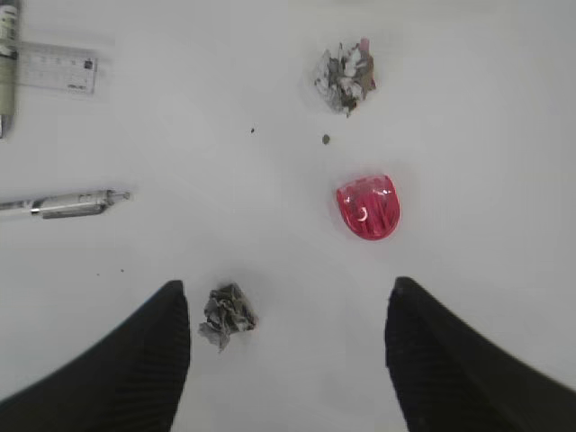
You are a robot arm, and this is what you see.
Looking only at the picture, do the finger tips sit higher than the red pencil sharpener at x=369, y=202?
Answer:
no
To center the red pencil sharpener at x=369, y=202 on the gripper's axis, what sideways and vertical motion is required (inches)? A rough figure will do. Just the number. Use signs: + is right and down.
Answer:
[2, 2]
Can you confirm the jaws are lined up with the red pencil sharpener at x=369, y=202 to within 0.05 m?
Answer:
no
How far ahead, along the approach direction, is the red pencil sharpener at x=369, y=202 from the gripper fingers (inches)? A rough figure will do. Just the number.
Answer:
6
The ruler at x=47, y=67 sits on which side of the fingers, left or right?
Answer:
left
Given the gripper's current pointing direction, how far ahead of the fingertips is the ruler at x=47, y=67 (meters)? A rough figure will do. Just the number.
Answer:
0.21
